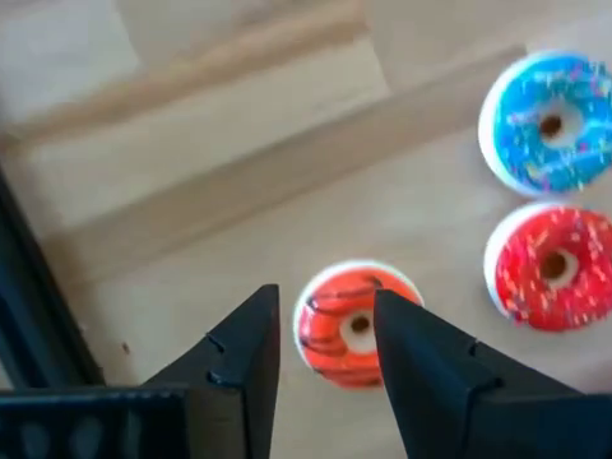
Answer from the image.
Tell the distance of the fingers tips to the red sprinkled donut @ [555, 265]. A rough figure will do. -> 0.11 m.
